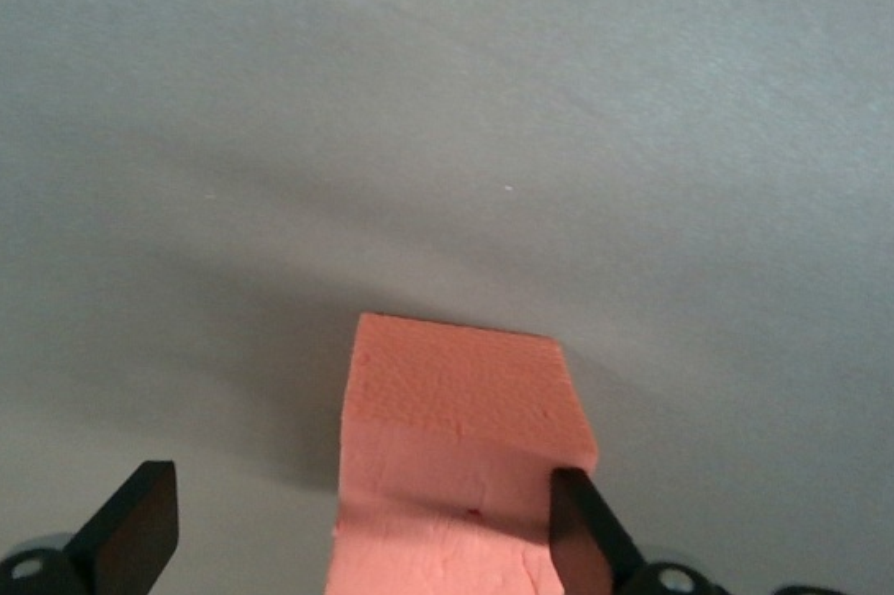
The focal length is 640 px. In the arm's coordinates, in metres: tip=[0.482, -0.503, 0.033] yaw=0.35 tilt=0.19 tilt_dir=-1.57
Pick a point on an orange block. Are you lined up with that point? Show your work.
Orange block: at (450, 492)
Spot straight below the gripper: (365, 502)
Error right in the picture ≈ 0.023 m
Error up in the picture ≈ 0.015 m
Picture right, in the arm's axes = (cos(yaw), sin(yaw)) = (cos(0.35), sin(0.35)) = (0.939, 0.343)
Picture up, in the arm's axes = (-sin(yaw), cos(yaw)) = (-0.343, 0.939)
Move = error right × picture right + error up × picture up = 0.023 × (0.939, 0.343) + 0.015 × (-0.343, 0.939) = (0.016, 0.022) m
Target = tip + move = (0.482, -0.503) + (0.016, 0.022) = (0.498, -0.481) m
Distance to move = √(0.016² + 0.022²) = 0.027 m
Lined up (within 0.02 m)? 0.027 ≥ 0.02, so no
